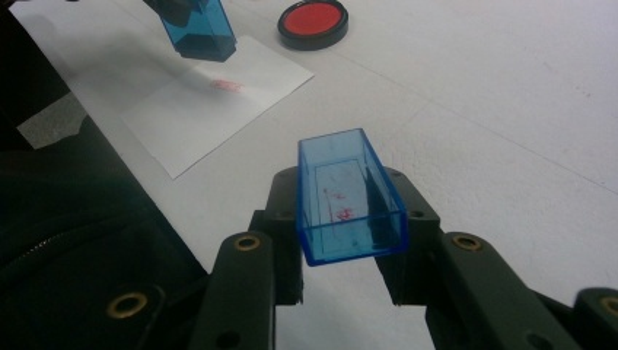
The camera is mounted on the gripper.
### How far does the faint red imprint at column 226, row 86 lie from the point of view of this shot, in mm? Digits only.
287

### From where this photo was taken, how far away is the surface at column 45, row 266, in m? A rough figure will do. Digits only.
0.19

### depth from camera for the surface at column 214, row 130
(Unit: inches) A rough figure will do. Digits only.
10

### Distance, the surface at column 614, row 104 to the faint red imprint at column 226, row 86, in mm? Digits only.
295

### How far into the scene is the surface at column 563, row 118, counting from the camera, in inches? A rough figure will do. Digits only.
9

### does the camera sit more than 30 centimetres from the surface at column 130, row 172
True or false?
false

